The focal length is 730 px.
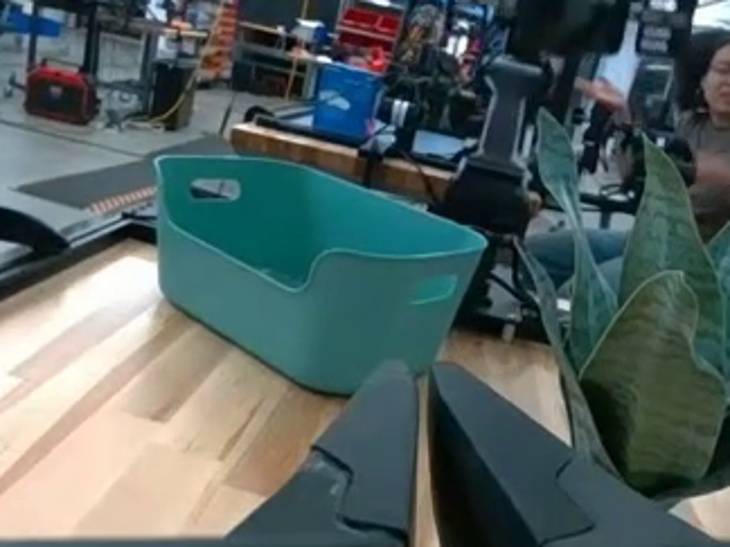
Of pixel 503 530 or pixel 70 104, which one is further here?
pixel 70 104

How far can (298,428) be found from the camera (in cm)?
49.3

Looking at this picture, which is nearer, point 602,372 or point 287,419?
point 602,372

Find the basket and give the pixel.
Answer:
[300,278]

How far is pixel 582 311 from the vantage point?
1.040ft

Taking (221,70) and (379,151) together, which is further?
(221,70)

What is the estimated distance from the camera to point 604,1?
52.3 centimetres

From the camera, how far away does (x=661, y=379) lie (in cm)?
25.5

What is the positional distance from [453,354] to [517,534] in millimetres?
630

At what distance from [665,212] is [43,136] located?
5.365 metres

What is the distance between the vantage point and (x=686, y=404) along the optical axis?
254mm

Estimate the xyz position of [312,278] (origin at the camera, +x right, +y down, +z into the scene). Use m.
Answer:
(-0.036, 0.003, 0.499)

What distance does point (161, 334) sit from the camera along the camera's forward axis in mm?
587

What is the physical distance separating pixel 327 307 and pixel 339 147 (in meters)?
1.411

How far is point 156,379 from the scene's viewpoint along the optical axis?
518mm

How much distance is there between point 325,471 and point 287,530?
0.038 ft

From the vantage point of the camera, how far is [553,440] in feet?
0.255

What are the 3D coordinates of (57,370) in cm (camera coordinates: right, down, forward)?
(-21.2, 6.7, 50.3)
